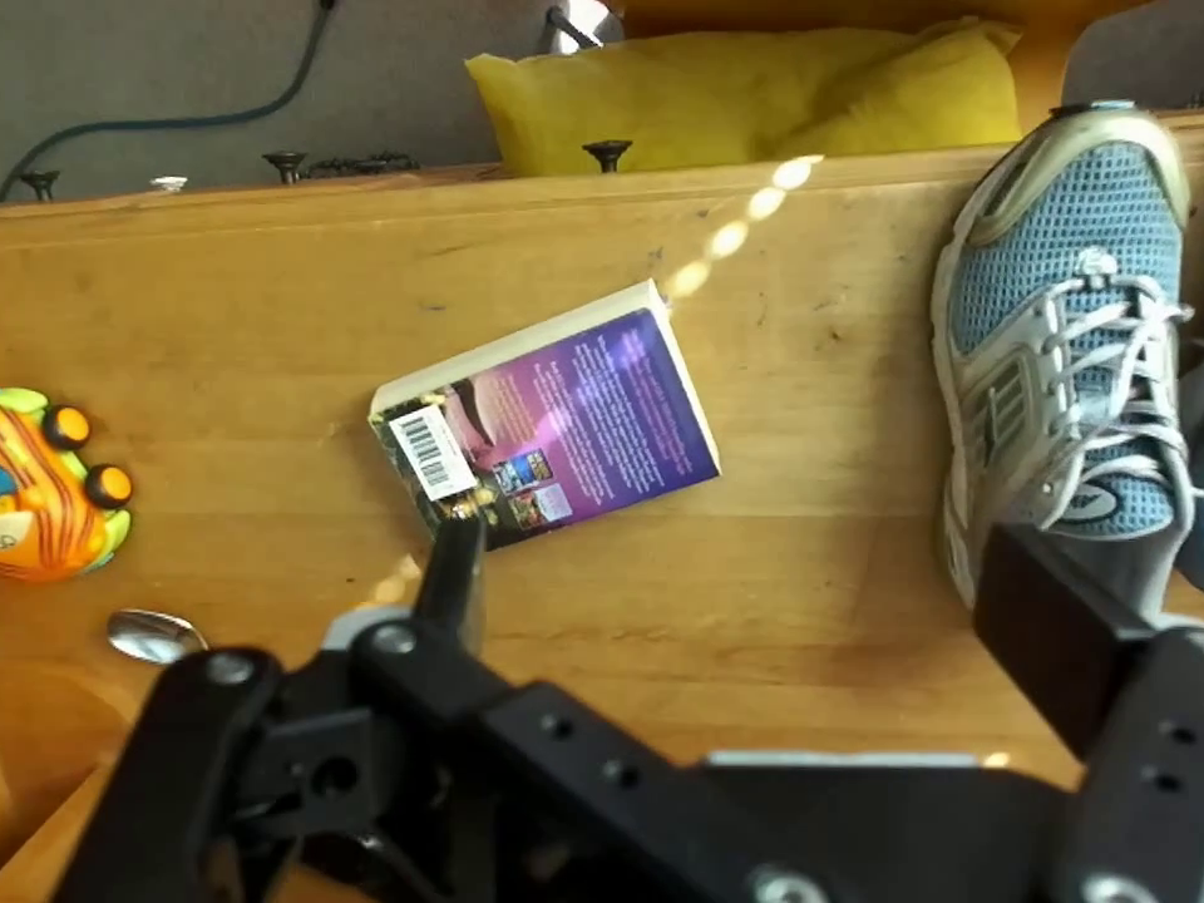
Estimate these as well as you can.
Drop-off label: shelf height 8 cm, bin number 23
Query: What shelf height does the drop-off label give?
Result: 8 cm
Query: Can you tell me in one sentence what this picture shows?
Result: A black gripper reaches over a wooden surface holding a purple book, a blue and white sneaker, a spoon and an orange toy with wheels, with a yellow cushion behind.
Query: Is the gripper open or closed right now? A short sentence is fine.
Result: The gripper is open.
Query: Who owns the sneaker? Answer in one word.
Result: Unknown
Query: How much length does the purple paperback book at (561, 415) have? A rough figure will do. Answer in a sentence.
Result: The actual length of the purple paperback book at (561, 415) is close to 17 cm.
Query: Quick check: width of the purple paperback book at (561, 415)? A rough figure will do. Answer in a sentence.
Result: The width across the purple paperback book at (561, 415) works out to 11 cm.
